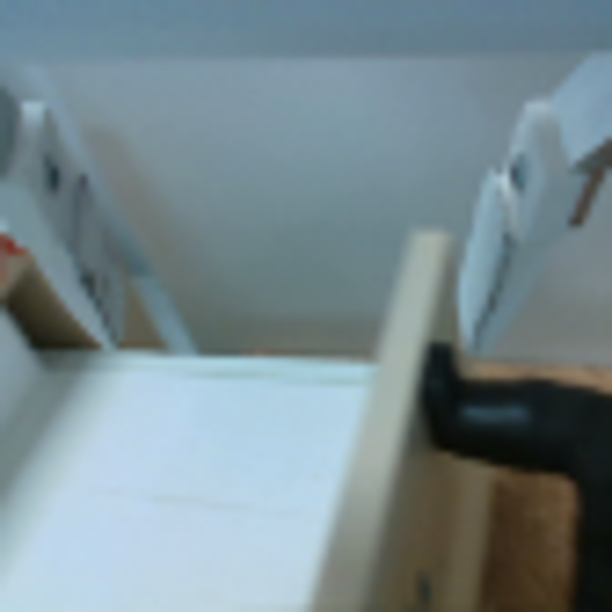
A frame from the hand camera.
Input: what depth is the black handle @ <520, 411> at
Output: approximately 267 millimetres
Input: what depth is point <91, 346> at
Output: approximately 452 millimetres
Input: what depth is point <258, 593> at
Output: approximately 295 millimetres
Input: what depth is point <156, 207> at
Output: approximately 483 millimetres
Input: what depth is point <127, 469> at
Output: approximately 357 millimetres
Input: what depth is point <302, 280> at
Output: approximately 498 millimetres
